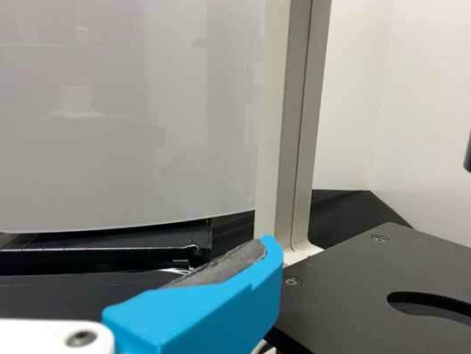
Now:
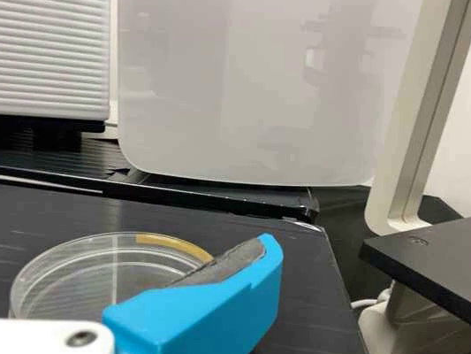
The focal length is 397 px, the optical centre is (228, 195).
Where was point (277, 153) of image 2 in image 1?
[160, 189]
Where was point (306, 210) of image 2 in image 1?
[196, 249]
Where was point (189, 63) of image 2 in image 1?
[33, 107]
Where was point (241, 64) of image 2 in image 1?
[96, 100]
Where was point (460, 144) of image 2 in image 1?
[381, 137]
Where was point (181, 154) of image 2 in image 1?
[48, 207]
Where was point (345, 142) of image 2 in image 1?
[232, 166]
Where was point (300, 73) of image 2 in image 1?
[167, 103]
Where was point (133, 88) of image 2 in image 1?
out of view
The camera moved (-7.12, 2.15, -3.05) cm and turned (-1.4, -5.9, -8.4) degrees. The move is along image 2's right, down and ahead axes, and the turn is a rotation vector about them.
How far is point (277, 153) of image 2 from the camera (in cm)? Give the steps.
Match in image 1: (160, 189)
Lens distortion: small
Corrected for the turn = (160, 189) rotated by (1.4, 5.9, 8.4) degrees = (204, 173)
Disparity in x = 204 - 277 = -73 px
Pixels from centre = 204 - 228 = -24 px
Depth = (focal length · move right - pixels from centre · move ahead) / disparity = (397 · (-7.12) - (-24) · (-3.05)) / (-73) = (-2826.64 - 73.2) / (-73) = -2899.84 / (-73) = 39.7 cm
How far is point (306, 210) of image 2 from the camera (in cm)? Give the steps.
Match in image 1: (196, 249)
Lens distortion: small
Corrected for the turn = (196, 249) rotated by (1.4, 5.9, 8.4) degrees = (230, 237)
Disparity in x = 230 - 306 = -76 px
Pixels from centre = 230 - 228 = 2 px
Depth = (focal length · move right - pixels from centre · move ahead) / disparity = (397 · (-7.12) - 2 · (-3.05)) / (-76) = (-2826.64 - (-6.1)) / (-76) = -2820.54 / (-76) = 37.1 cm
